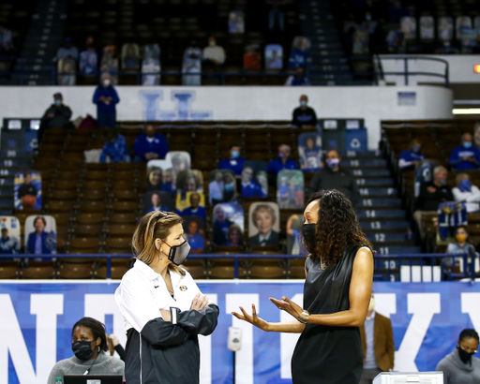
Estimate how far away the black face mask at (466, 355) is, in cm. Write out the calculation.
Edge pixels: (457, 347), (473, 354)
True size: about 16.2 cm
Size in pixels = sqrt((473 - 457)^2 + (354 - 347)^2) = 17 px
Focal length: about 720 px
Depth = focal length * true size / size in pixels = 720 * 16.2 / 17 = 686.1 cm
